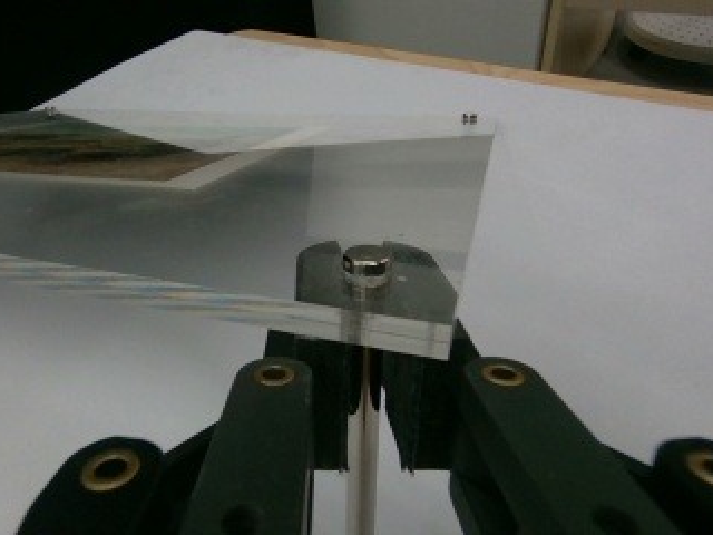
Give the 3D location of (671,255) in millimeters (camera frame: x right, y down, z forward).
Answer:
(122, -5, 198)

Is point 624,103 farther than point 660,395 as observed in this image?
Yes

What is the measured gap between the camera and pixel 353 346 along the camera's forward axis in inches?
3.11

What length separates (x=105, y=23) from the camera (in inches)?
30.51

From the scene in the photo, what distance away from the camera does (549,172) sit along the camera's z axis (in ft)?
0.798

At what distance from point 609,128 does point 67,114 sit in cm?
37.3

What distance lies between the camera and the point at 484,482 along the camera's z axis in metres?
0.066

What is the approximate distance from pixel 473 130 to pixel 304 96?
0.405 ft

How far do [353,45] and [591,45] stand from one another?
1.356 metres

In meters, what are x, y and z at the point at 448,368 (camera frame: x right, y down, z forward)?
(0.014, 0.016, 0.077)

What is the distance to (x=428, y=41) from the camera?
1229 millimetres

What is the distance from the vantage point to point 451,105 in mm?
303

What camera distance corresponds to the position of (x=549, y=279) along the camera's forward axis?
19.4 centimetres

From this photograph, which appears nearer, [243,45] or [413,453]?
[413,453]

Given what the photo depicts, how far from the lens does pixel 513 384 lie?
0.070 metres

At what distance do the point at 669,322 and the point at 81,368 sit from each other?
218mm

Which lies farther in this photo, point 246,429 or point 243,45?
point 243,45
